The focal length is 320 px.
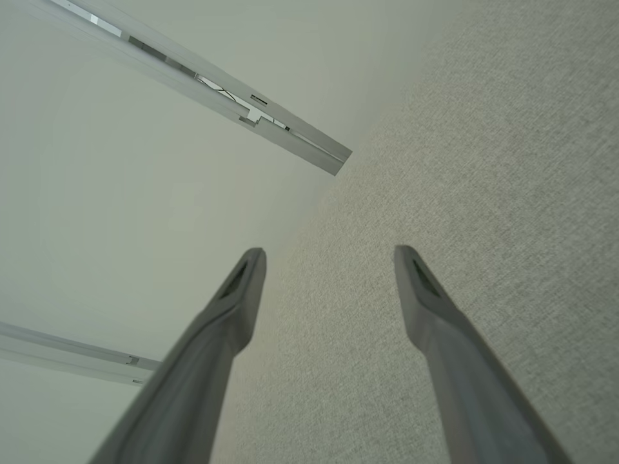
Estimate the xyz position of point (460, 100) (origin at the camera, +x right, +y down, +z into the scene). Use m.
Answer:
(0.123, -0.107, 0.253)

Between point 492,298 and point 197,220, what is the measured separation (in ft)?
2.546

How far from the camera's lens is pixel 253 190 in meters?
0.790

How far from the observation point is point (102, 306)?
999 mm

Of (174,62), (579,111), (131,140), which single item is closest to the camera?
(579,111)

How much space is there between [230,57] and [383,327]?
1.973 ft

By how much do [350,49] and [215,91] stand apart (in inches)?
11.20

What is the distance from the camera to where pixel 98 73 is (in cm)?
62.0

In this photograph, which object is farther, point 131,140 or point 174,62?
point 131,140

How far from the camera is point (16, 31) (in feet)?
1.858

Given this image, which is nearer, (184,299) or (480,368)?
(480,368)

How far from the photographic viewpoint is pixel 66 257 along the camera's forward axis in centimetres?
87.8

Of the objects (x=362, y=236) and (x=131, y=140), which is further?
(x=131, y=140)

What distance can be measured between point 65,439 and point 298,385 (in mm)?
1026

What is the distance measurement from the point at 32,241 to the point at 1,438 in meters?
0.550

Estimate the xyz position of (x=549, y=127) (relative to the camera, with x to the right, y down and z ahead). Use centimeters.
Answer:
(13.5, -5.8, 17.1)

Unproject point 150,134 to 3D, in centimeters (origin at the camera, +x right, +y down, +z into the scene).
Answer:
(-34.6, -21.3, 69.8)

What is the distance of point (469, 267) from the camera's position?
0.183 m

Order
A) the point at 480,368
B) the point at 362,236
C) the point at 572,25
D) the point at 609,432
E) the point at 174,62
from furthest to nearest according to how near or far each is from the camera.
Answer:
the point at 174,62 → the point at 362,236 → the point at 572,25 → the point at 609,432 → the point at 480,368

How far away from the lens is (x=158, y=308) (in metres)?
1.023

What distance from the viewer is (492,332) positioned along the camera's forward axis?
157 millimetres

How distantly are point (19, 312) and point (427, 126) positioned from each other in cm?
127.7

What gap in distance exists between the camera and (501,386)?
2.40 inches
